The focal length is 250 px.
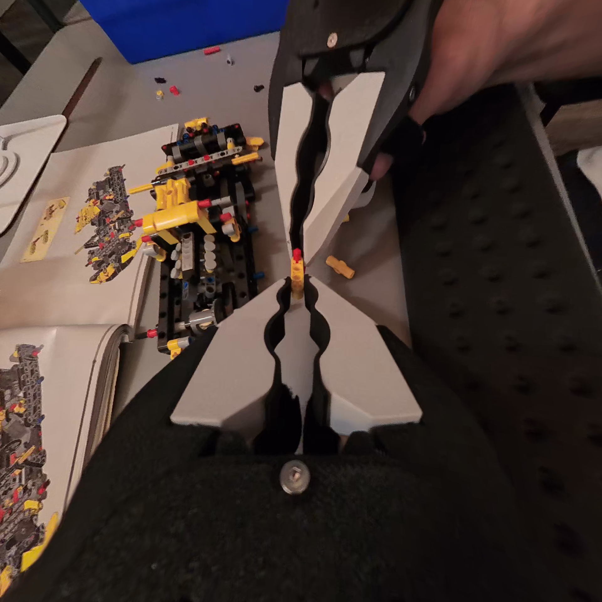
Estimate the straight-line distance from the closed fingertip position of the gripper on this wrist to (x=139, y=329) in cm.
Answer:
16.1

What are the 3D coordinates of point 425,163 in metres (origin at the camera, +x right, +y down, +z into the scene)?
(0.099, -0.110, 0.201)

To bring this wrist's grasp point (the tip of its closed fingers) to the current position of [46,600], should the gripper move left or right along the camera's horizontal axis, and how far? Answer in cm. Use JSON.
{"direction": "left", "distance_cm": 3.8}

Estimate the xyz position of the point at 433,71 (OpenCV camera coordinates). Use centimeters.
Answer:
(7.1, -12.2, 13.5)

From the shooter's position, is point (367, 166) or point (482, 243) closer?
point (367, 166)

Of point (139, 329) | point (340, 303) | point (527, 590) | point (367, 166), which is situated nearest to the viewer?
point (527, 590)

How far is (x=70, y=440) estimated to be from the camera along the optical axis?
0.602 feet

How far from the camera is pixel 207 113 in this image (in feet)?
1.04

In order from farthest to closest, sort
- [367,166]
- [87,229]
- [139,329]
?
[87,229] → [139,329] → [367,166]

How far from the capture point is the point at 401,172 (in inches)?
8.24

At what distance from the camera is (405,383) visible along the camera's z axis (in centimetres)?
7.3

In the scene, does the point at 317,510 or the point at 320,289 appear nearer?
the point at 317,510

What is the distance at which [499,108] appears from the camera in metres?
0.20

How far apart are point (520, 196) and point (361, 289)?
0.12 meters

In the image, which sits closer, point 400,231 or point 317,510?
point 317,510

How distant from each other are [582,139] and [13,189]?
1672 millimetres

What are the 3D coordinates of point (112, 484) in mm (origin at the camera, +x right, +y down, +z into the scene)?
(-39, 38, 52)

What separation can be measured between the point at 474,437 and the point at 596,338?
0.14m

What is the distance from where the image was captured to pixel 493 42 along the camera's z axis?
14.4 cm

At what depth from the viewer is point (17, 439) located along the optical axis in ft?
0.63

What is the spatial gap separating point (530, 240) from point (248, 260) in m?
0.19

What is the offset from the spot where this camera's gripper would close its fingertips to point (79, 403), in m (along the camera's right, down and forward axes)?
(-0.166, 0.092, 0.037)

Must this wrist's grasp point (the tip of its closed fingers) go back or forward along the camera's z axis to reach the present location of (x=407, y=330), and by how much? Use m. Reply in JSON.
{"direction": "forward", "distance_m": 0.026}

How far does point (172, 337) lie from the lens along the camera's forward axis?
0.19m

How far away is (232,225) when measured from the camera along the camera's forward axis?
0.18 meters

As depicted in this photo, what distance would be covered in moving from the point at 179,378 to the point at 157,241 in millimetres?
156
